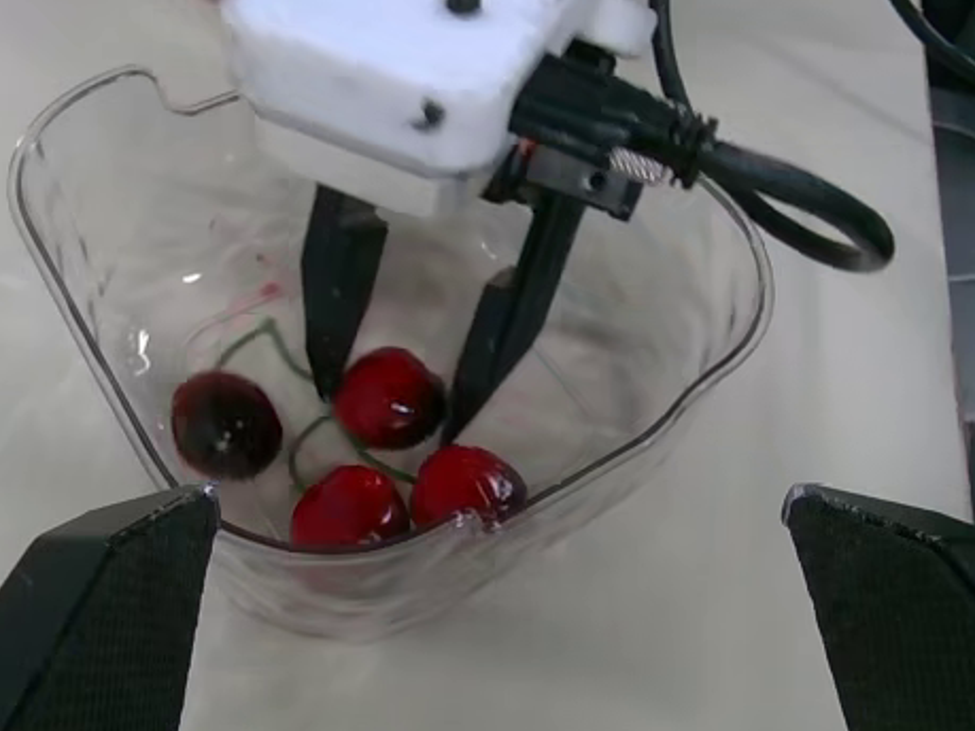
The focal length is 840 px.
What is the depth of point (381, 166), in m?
0.13
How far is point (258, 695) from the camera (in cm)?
21.1
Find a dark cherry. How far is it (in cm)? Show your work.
Pixel: (224, 419)
Endpoints: (173, 425), (281, 425)
Size in pixels = 281 - 173 = 108 px
True size ~ 2.9 cm
Depth = focal length * true size / size in pixels = 840 * 2.9 / 108 = 22.6 cm
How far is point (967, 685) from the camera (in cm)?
6.9
